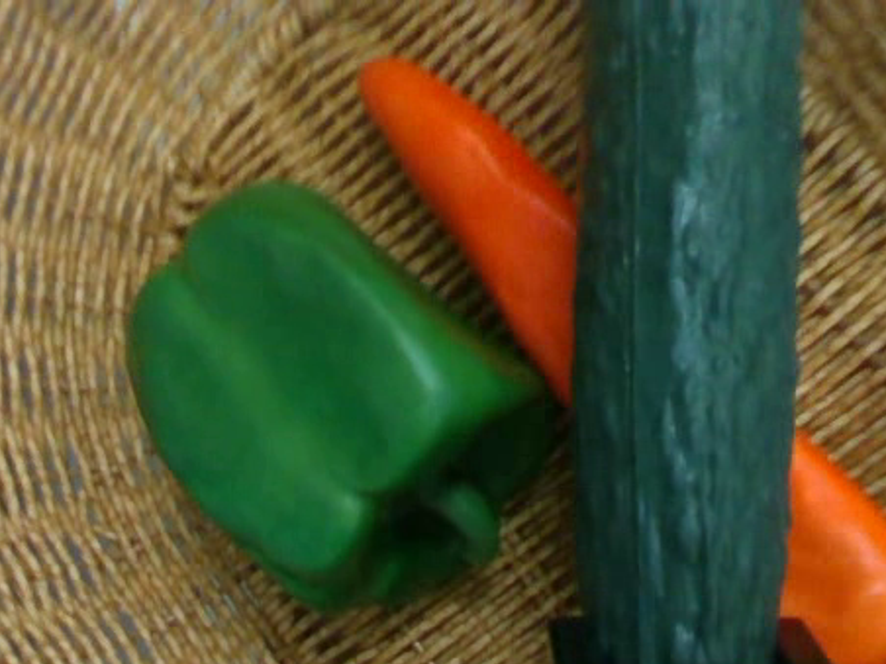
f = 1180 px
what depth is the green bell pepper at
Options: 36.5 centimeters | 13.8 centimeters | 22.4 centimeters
22.4 centimeters
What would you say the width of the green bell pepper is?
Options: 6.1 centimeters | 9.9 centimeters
6.1 centimeters
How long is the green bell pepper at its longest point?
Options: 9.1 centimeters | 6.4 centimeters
9.1 centimeters
